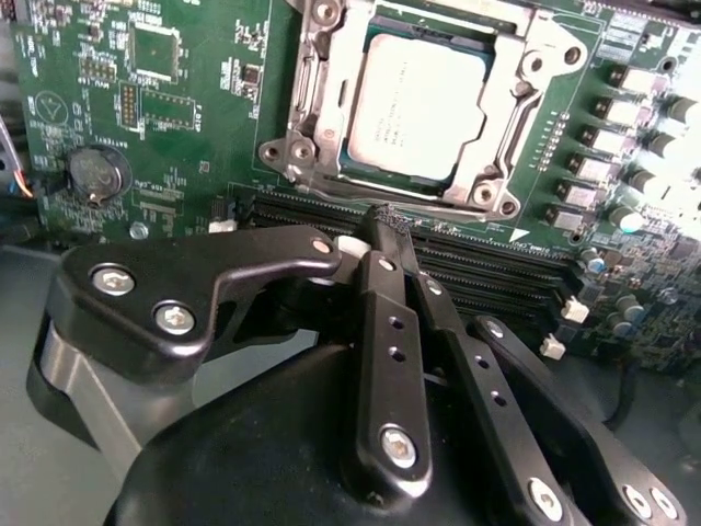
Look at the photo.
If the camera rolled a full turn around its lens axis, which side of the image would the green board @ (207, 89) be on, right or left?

left

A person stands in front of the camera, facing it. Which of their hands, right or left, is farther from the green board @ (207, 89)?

left

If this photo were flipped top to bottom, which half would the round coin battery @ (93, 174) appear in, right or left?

left

